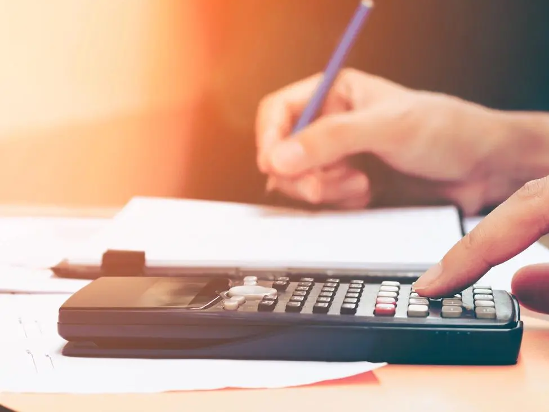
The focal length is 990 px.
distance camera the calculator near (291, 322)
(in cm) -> I'd say 29.0 cm.
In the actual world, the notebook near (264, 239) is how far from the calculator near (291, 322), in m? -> Just about 0.132 m.
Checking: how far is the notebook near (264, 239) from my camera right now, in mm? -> Depth: 420 mm.
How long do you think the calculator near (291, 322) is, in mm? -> I'd say 136 mm.
